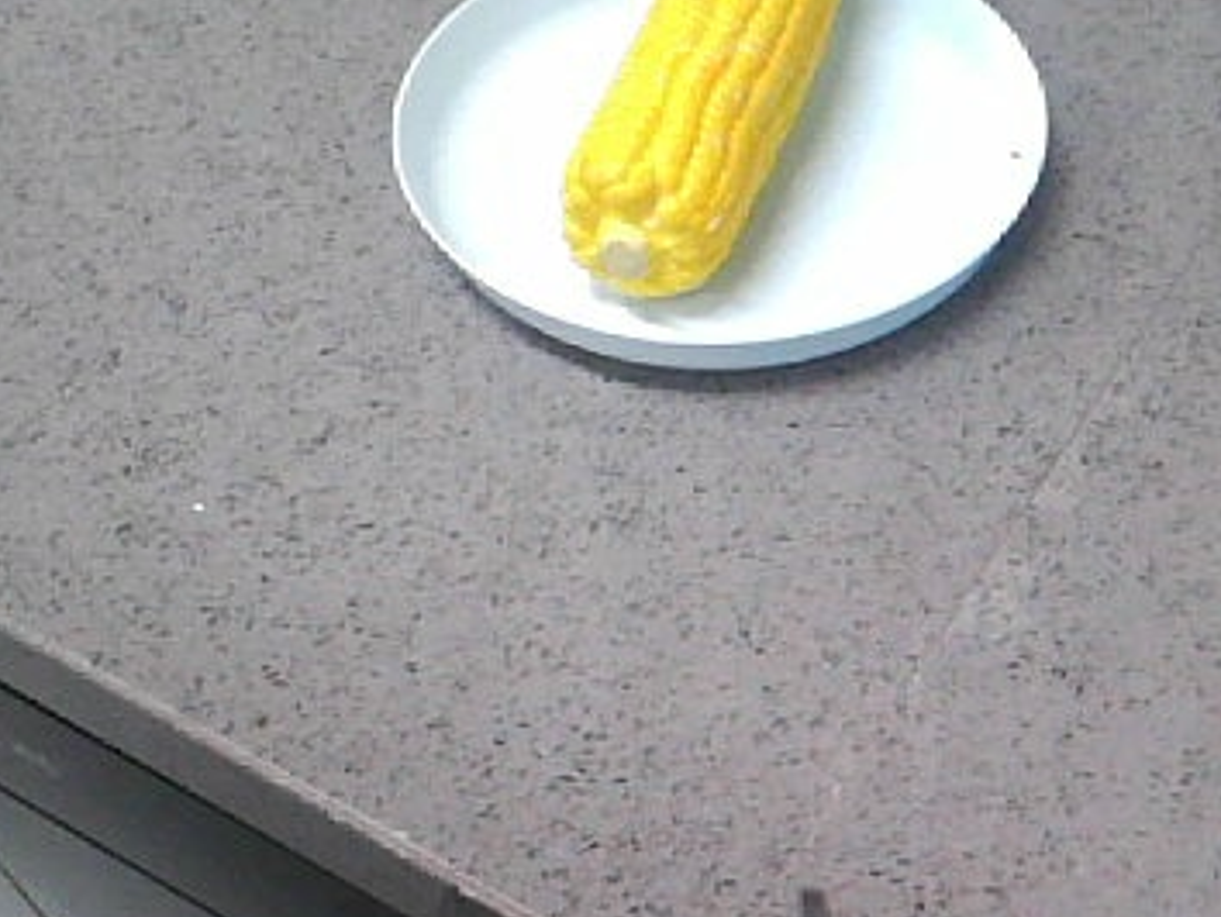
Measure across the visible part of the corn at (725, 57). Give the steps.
True span ≈ 4.9 cm
Opposite edges: (645, 18), (806, 98)
Span in the image = √((806 − 645)² + (98 − 18)²) = 180 px
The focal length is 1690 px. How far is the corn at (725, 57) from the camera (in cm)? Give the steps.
Depth = focal length × true span / span in the image = 1690 × 4.9 / 180 = 46.0 cm
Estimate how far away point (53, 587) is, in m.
0.41
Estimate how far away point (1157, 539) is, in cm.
41.7
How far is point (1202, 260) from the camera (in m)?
0.47
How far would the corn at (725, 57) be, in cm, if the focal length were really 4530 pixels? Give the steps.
Depth = focal length × true span / span in the image = 4530 × 4.9 / 180 = 123.3 cm
